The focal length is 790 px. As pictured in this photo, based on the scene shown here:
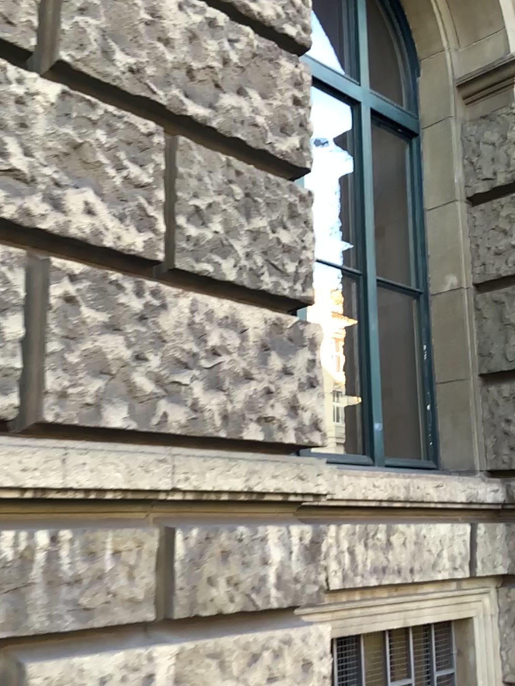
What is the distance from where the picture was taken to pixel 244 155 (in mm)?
2720

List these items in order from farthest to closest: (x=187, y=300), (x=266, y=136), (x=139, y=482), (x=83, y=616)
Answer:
1. (x=266, y=136)
2. (x=187, y=300)
3. (x=139, y=482)
4. (x=83, y=616)

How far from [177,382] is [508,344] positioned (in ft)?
7.83

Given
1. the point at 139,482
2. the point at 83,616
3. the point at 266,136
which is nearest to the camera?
the point at 83,616

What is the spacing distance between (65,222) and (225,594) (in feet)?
3.85

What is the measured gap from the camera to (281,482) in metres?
2.57

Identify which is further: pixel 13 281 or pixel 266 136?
pixel 266 136

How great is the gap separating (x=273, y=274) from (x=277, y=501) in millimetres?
775

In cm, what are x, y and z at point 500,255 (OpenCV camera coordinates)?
(131, -47, 428)

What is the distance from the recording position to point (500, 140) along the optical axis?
14.4ft

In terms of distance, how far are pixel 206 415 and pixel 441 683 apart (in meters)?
2.25

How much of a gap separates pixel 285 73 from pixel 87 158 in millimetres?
1010

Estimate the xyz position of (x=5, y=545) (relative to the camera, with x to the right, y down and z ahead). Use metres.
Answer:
(-0.61, 0.49, 1.90)

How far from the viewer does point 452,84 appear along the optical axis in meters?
4.53

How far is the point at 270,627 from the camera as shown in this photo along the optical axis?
2.49 m

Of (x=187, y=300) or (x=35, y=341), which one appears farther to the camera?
(x=187, y=300)

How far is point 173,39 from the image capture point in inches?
101

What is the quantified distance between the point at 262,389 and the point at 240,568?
57 centimetres

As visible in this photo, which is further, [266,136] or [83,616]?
[266,136]

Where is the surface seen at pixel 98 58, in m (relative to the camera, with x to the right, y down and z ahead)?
(-0.47, -0.84, 2.33)

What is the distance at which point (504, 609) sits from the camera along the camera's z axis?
151 inches

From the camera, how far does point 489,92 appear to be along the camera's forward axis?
4.47 meters

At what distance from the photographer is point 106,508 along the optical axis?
2.19 metres
